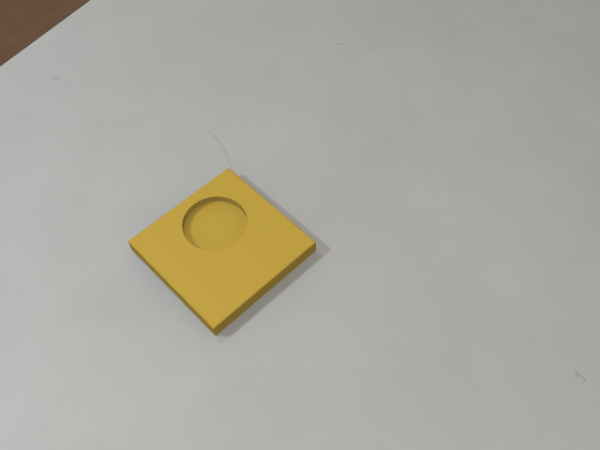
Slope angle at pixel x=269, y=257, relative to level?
0 deg.
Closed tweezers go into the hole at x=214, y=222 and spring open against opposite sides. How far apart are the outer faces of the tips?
3.5 cm.
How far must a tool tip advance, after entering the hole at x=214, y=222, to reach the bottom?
0.4 cm.
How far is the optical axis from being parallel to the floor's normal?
34 deg.
